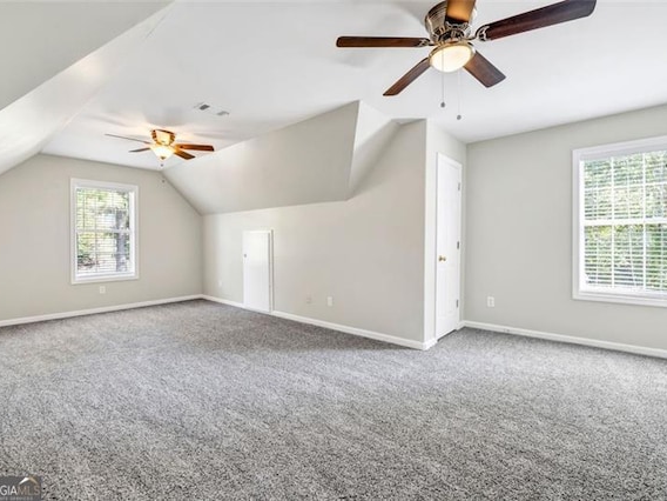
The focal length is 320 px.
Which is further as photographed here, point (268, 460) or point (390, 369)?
point (390, 369)

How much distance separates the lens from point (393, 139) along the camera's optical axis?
12.2 feet

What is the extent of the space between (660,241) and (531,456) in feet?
9.55

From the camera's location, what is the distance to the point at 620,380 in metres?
2.65

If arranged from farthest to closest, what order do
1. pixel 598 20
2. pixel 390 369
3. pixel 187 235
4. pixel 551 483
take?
1. pixel 187 235
2. pixel 390 369
3. pixel 598 20
4. pixel 551 483

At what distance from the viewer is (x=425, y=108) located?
3.19 meters

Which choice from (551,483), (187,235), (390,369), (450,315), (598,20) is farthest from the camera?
(187,235)

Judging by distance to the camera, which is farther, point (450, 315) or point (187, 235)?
point (187, 235)

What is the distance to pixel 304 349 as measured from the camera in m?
3.56

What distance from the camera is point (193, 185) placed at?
19.8ft

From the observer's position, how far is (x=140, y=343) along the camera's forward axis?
12.6 ft

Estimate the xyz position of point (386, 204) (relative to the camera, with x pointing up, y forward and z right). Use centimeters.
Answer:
(56, 379, 65)

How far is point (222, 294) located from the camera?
20.9ft

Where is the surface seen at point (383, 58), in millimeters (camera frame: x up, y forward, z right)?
(1407, 2301, 370)

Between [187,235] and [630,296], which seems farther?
[187,235]

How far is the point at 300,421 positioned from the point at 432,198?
2660 millimetres

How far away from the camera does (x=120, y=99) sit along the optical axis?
3033 mm

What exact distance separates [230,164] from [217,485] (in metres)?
4.33

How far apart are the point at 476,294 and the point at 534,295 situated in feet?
2.32

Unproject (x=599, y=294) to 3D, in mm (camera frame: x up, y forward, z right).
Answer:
(-490, 3411, 2965)

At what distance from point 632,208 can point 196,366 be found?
480cm

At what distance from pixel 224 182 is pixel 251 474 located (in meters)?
4.64

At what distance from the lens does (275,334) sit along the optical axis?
4154 millimetres
